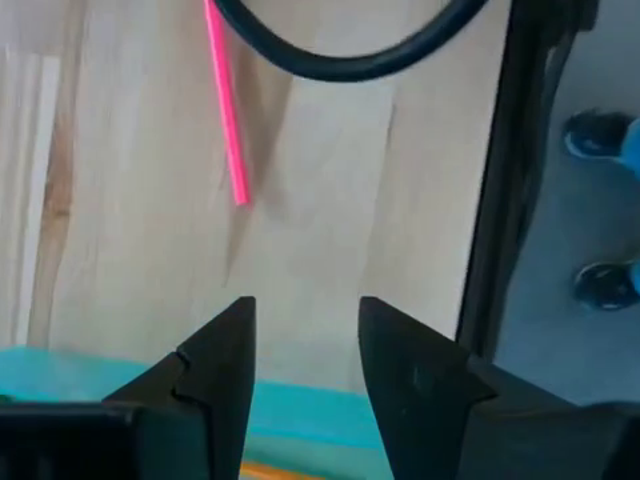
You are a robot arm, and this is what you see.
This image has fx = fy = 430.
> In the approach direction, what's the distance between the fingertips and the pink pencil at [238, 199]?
13 cm.
